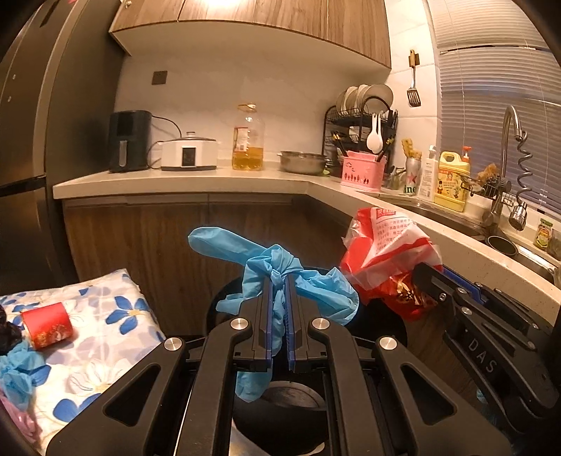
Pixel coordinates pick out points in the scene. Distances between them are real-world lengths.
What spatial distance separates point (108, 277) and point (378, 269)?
493 millimetres

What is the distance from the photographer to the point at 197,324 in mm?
837

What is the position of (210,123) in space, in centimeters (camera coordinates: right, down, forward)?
(-38.4, -59.6, 106.8)

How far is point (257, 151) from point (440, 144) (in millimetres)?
891

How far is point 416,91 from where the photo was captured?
75.6 centimetres

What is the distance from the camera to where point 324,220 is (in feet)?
2.240

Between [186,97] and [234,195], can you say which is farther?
[186,97]

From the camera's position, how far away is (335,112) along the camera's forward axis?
116.9cm

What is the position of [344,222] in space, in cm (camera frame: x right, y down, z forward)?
(17.9, -2.0, 57.9)

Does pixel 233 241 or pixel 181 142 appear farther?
pixel 181 142

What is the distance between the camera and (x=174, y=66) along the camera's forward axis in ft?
2.883

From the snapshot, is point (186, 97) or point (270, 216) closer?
point (270, 216)

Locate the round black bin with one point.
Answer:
[224, 298]

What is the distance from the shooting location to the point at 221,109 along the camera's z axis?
1.062m

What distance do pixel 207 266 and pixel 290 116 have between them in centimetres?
98.7

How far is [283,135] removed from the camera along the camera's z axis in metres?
1.220

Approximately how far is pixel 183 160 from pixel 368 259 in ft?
2.854

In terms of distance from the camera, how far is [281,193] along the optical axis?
2.416ft
